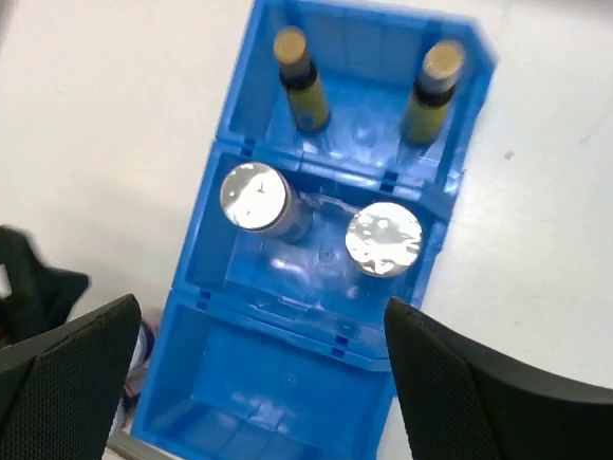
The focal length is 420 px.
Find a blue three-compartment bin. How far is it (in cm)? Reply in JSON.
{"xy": [270, 390], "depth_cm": 48.8}
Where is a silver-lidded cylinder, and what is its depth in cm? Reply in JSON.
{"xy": [258, 200], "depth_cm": 34.6}
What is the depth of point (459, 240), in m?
0.452
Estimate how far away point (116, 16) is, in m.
0.555
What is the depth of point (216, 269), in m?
0.469
